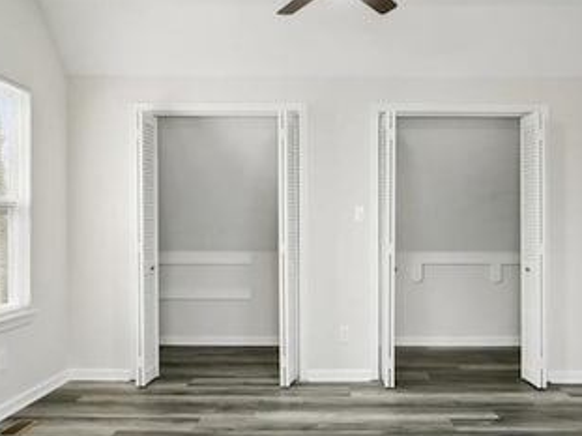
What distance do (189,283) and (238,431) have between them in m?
2.90

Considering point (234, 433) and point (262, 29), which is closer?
point (234, 433)

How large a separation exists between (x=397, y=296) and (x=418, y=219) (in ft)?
2.68

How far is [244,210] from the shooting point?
619cm

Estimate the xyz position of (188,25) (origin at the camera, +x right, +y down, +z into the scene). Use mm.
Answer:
(-731, -1409, 4555)

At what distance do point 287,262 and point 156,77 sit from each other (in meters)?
1.78

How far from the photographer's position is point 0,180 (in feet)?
13.8

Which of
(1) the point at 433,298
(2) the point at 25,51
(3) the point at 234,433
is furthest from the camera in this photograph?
(1) the point at 433,298

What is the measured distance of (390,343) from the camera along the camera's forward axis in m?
4.56

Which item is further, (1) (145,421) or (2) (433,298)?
(2) (433,298)

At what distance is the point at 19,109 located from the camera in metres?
4.40

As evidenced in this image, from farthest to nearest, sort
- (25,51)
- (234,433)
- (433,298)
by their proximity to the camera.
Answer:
(433,298), (25,51), (234,433)

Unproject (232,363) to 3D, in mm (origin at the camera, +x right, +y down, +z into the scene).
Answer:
(-495, 1302, 5431)

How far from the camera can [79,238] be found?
16.3ft

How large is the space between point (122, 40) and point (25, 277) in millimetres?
1864

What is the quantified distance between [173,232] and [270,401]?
8.53 ft

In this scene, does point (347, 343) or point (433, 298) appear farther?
point (433, 298)

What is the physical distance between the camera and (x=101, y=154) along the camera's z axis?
195 inches

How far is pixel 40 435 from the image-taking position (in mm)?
3680

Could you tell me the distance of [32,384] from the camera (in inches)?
174

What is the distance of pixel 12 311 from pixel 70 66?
194cm

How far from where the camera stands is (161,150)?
19.7 ft

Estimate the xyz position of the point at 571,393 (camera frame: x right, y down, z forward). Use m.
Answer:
(2.07, 1.30, 4.19)
